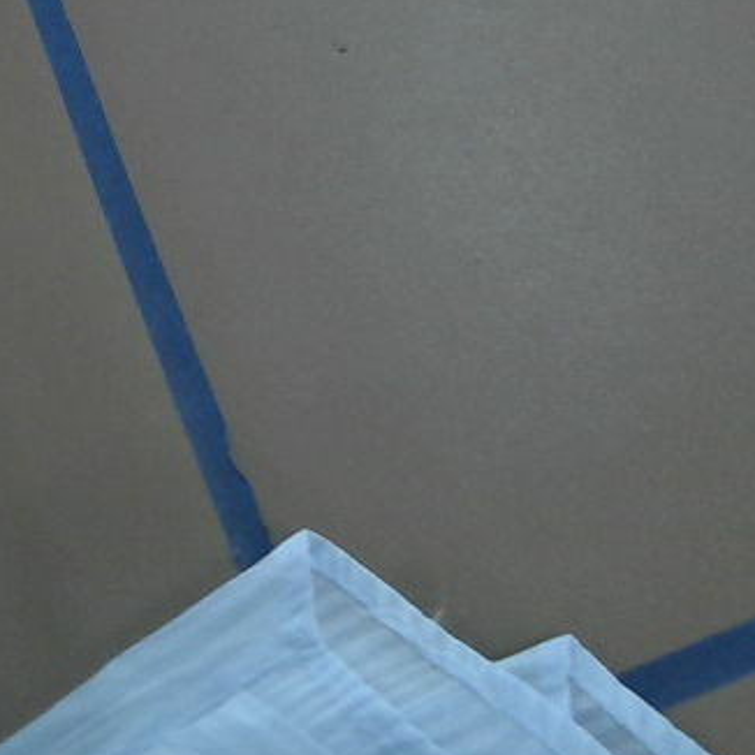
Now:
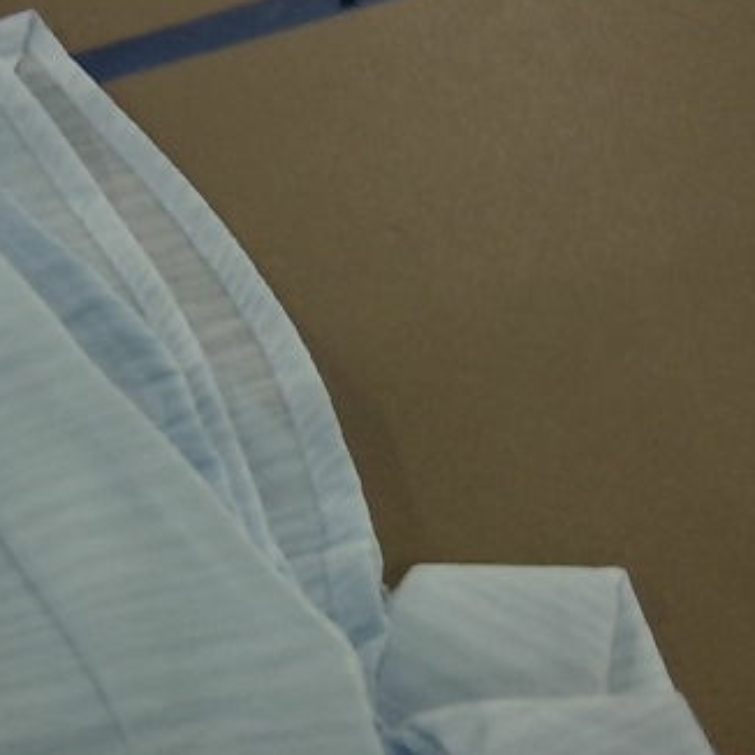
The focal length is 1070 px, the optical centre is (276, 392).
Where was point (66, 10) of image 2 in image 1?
[593, 617]
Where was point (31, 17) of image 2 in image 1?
[569, 643]
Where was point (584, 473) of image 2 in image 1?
out of view
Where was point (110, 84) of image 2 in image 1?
[676, 712]
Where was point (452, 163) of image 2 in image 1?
out of view
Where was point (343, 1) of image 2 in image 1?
out of view
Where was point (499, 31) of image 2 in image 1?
out of view
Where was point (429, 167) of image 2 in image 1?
out of view
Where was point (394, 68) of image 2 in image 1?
out of view
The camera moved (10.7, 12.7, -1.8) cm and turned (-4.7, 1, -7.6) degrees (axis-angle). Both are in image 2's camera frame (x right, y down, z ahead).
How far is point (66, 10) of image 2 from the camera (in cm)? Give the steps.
Same point in image 1: (593, 617)
Lens distortion: small
Without the rotation = (593, 617) rotated by (4.7, -1, 7.6) degrees = (542, 564)
Disparity in y = 564 - 10 = 554 px
Pixels from centre = 564 - 392 = 172 px
Depth = (focal length × move down - pixels from centre × move ahead) / disparity = (1070 × 12.7 - 172 × (-1.8)) / 554 = (13589 - (-309.6)) / 554 = 13898.6 / 554 = 25.1 cm
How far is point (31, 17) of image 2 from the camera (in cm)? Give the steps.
Same point in image 1: (569, 643)
Lens distortion: small
Without the rotation = (569, 643) rotated by (4.7, -1, 7.6) degrees = (515, 586)
Disparity in y = 586 - 17 = 569 px
Pixels from centre = 586 - 392 = 194 px
Depth = (focal length × move down - pixels from centre × move ahead) / disparity = (1070 × 12.7 - 194 × (-1.8)) / 569 = (13589 - (-349.2)) / 569 = 13938.2 / 569 = 24.5 cm
